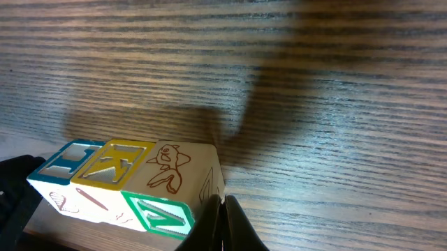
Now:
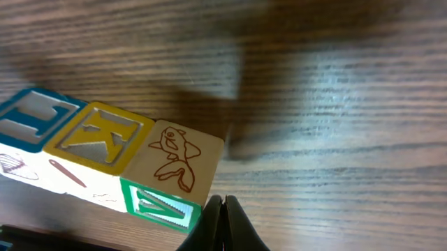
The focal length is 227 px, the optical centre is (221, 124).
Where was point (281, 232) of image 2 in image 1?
out of view
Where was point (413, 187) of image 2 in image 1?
[349, 235]
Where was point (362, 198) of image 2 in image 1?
[312, 238]
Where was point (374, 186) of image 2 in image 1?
[321, 230]
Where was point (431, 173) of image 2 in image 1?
[361, 227]
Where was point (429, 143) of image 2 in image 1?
[356, 205]
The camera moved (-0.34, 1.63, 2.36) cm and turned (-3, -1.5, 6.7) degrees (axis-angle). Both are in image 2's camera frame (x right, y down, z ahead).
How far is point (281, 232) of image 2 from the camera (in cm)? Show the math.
Same point in image 1: out of view, so can't triangulate
Estimated depth ≈ 14.0 cm
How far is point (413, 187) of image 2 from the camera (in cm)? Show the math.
Same point in image 1: (349, 235)
Lens distortion: small
Corrected for the turn = (349, 235) rotated by (3, 1.5, -6.7) degrees = (365, 207)
Disparity in x = 365 − 413 = -48 px
Pixels from centre = 365 − 221 = 144 px
Depth = (focal length × move right − pixels from centre × move ahead) / disparity = (227 × (-0.34) − 144 × 2.36) / (-48) = (-77.18 − 339.84) / (-48) = -417.02 / (-48) = 8.7 cm
